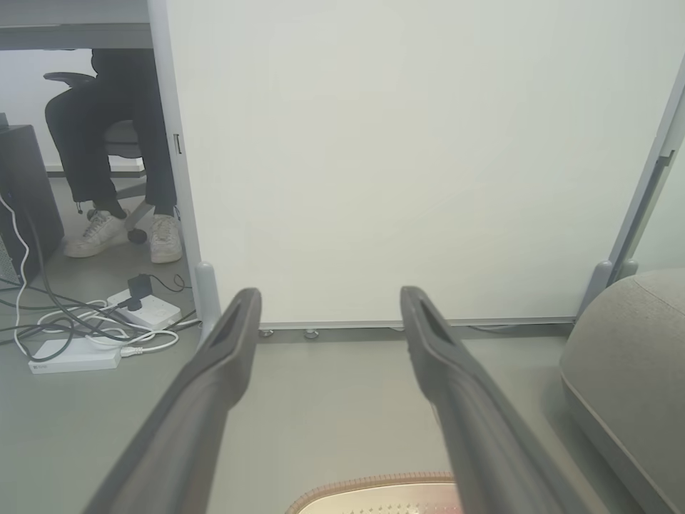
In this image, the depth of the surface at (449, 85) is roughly 0.646 m.
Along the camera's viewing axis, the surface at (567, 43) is 0.631 m out.
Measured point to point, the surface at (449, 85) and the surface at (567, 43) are 0.227 m apart.
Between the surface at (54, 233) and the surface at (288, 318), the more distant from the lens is the surface at (54, 233).
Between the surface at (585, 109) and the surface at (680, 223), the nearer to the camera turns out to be the surface at (585, 109).
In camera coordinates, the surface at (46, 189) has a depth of 1.398 m.
